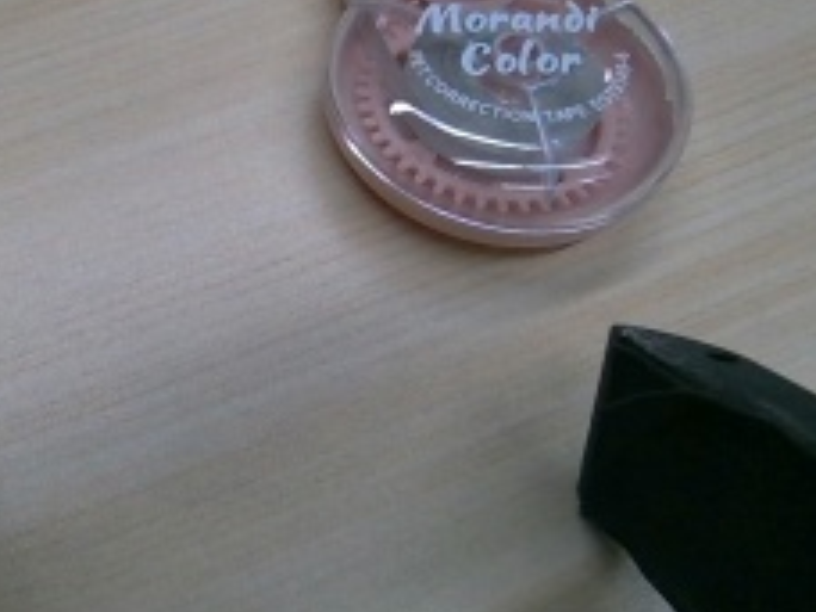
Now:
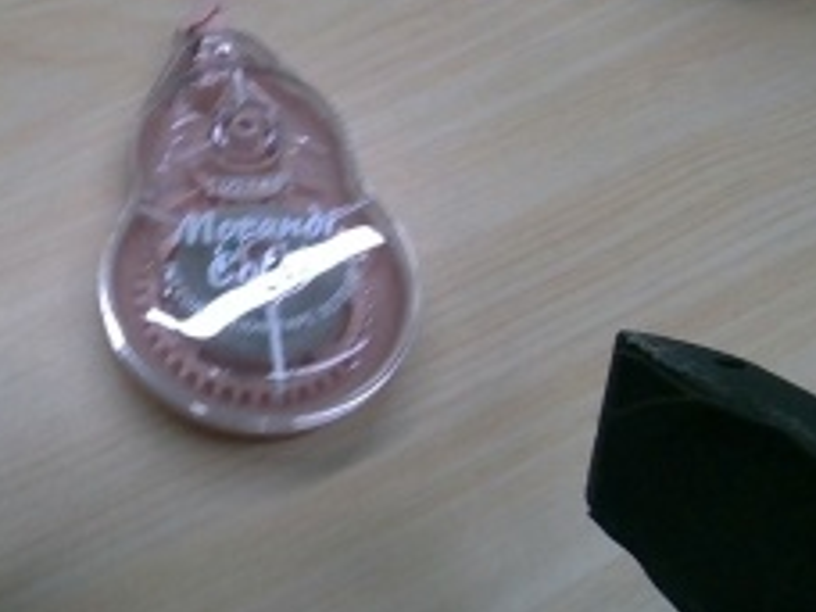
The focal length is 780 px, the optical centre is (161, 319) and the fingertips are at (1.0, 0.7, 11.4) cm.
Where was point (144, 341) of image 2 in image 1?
[374, 146]
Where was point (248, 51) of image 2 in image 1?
out of view
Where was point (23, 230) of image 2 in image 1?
[221, 43]
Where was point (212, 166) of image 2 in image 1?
out of view
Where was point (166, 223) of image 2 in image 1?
[385, 33]
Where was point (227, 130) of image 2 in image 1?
out of view
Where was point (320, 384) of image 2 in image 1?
[572, 198]
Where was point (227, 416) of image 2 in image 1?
[470, 226]
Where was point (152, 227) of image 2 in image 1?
[370, 37]
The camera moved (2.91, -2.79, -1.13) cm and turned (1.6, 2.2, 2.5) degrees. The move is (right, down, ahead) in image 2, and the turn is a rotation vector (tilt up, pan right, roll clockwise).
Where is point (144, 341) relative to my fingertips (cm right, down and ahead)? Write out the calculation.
In image 1: (374, 146)
Lens distortion: small
Corrected for the turn = (374, 146) rotated by (-1.6, -2.2, -2.5) degrees = (334, 162)
Shift in x = 334 - 144 = 190 px
Pixels from centre = 334 - 161 = 173 px
Depth = (focal length × move right - pixels from centre × move ahead) / shift = (780 × 2.91 - 173 × (-1.13)) / 190 = (2269.8 - (-195.49)) / 190 = 2465.29 / 190 = 13.0 cm
Right of the camera = (x - centre x) × depth / focal length = (144 - 161) × 13.0 / 780 = -0.3 cm
Down from the camera = (y - centre y) × depth / focal length = (341 - 319) × 13.0 / 780 = 0.4 cm
Offset = (right, down, depth) - fingertips = (-0.3, 0.4, 13.0) - (1.0, 0.7, 11.4) = (-1.3, -0.3, 1.6) cm
If I closed now, would that point be between the fingertips? no
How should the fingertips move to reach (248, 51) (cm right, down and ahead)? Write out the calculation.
In image 1: out of view, so can't triangulate
Estimated depth ≈ 16.0 cm
Right of the camera = (x - centre x) × depth / focal length = (248 - 161) × 16.0 / 780 = 1.8 cm
Down from the camera = (y - centre y) × depth / focal length = (51 - 319) × 16.0 / 780 = -5.5 cm
Offset = (right, down, depth) - fingertips = (1.8, -5.5, 16.0) - (1.0, 0.7, 11.4) = (0.8, -6.2, 4.6) cm
If I closed now, would that point be between the fingertips? no
